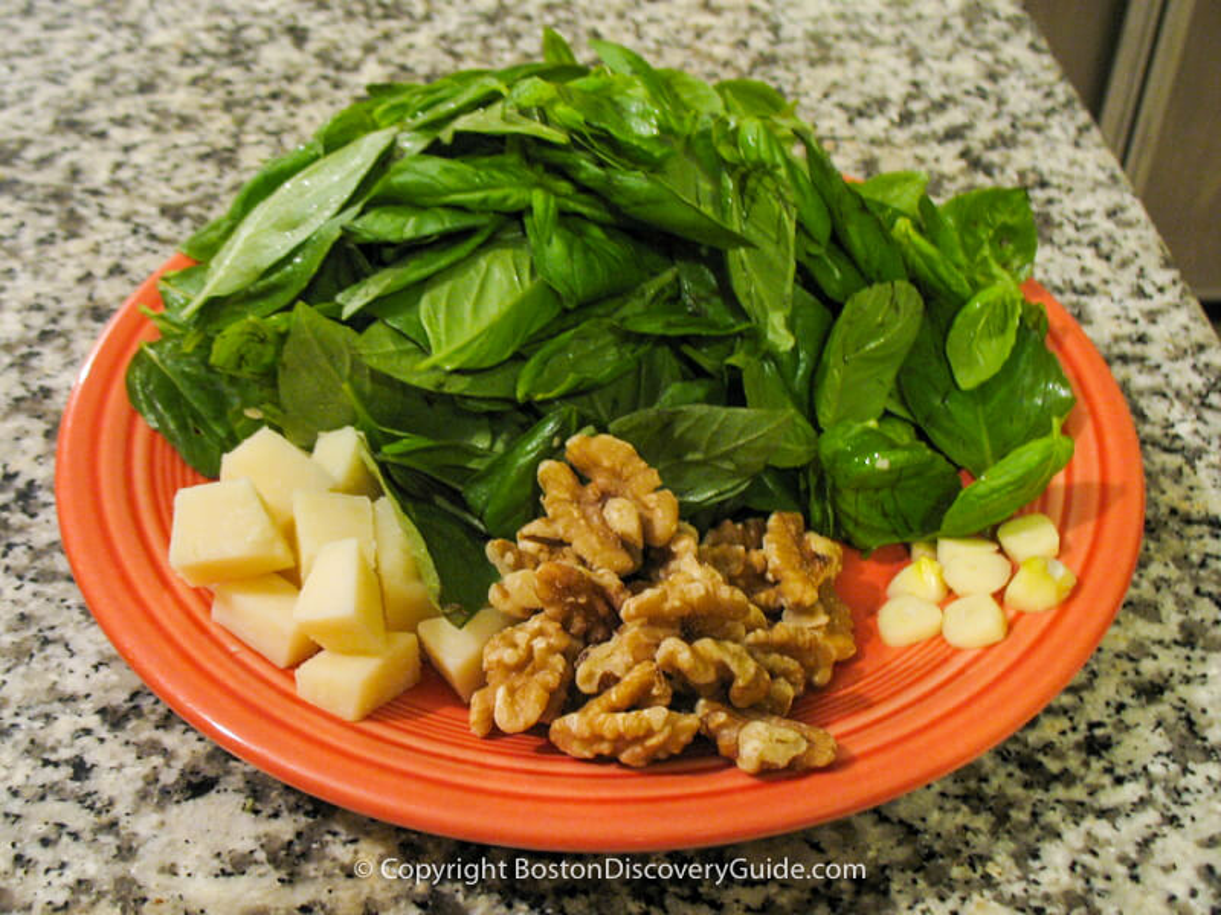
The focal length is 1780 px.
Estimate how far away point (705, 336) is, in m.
0.476
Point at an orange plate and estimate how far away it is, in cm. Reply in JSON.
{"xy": [528, 775], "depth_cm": 40.8}
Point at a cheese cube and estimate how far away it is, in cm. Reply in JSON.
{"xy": [399, 572], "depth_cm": 44.5}
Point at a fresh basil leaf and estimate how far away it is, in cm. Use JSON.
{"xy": [290, 215], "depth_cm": 48.7}
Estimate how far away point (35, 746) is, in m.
0.451
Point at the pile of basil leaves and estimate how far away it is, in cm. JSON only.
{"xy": [615, 313], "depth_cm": 47.4}
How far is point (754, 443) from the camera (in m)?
0.455
